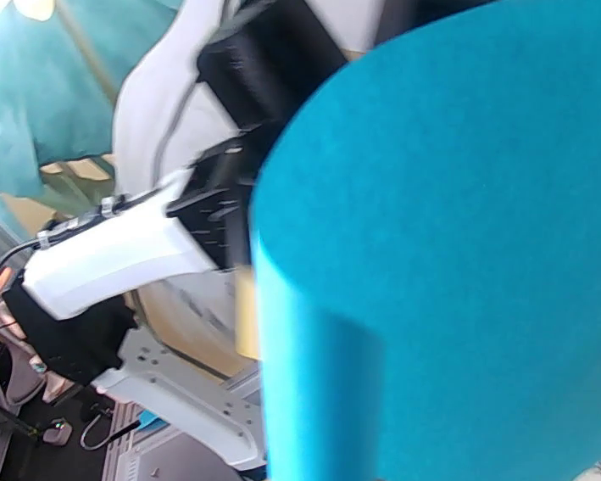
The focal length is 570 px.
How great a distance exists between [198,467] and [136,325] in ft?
1.511

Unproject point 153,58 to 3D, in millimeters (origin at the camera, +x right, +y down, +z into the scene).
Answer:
(-187, -225, 676)

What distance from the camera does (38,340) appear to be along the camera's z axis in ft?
1.450

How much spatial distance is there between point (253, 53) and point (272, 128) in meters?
0.045

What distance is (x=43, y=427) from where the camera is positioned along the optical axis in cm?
322.2

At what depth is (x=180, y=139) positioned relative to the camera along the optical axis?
2.357 ft

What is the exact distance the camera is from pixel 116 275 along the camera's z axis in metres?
0.387

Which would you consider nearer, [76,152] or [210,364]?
[76,152]

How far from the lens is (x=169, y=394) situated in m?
0.519

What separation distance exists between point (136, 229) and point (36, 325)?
0.161 meters

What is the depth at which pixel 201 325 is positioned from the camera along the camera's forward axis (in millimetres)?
927

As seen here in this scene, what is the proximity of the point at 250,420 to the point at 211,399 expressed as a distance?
0.186ft

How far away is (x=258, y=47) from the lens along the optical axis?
0.263 meters

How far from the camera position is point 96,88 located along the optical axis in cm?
69.4

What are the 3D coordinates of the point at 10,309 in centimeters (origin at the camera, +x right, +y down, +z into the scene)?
(-23.8, 5.9, 42.0)

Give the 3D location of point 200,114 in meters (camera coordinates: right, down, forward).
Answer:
(-0.127, -0.157, 0.700)

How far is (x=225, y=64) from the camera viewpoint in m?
0.277

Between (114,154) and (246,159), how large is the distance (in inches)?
19.48

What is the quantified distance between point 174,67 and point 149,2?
9.1 cm

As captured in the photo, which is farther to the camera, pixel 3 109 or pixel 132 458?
pixel 132 458
